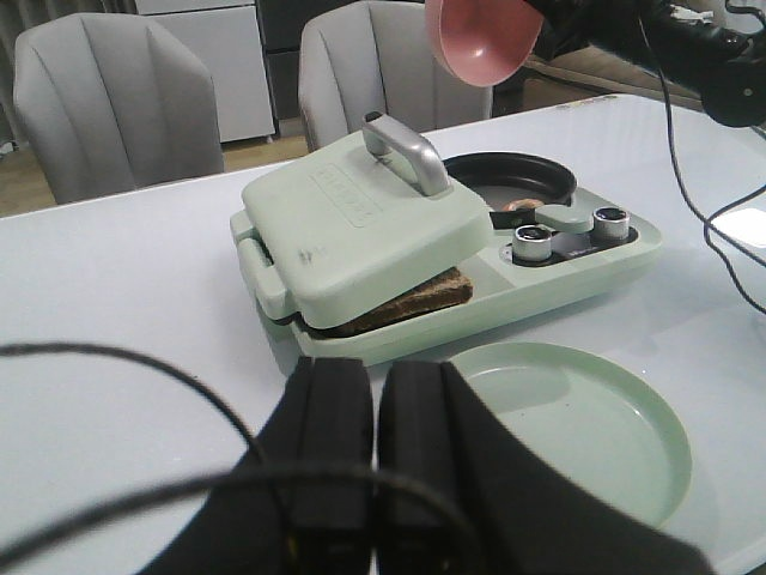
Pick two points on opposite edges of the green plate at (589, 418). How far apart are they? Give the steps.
Physical span ≈ 16.5 cm
Edge pixels: (491, 344), (686, 490)
Apparent span = √((686 − 491)² + (490 − 344)²) = 244 px
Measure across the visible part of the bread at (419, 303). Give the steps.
Physical span ≈ 10.0 cm
Edge pixels: (351, 336), (468, 280)
Apparent span = √((468 − 351)² + (336 − 280)²) = 130 px
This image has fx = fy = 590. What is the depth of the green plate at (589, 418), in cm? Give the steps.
Depth = focal length × physical span / apparent span = 590 × 16.5 / 244 = 39.9 cm
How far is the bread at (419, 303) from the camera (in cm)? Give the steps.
Depth = focal length × physical span / apparent span = 590 × 10.0 / 130 = 45.4 cm
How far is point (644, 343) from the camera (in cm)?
50.0
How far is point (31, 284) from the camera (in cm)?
64.9
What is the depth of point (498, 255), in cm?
52.3
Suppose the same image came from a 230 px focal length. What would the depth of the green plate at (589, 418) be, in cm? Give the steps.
Depth = focal length × physical span / apparent span = 230 × 16.5 / 244 = 15.6 cm
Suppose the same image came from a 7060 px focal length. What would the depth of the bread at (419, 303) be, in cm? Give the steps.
Depth = focal length × physical span / apparent span = 7060 × 10.0 / 130 = 543.1 cm
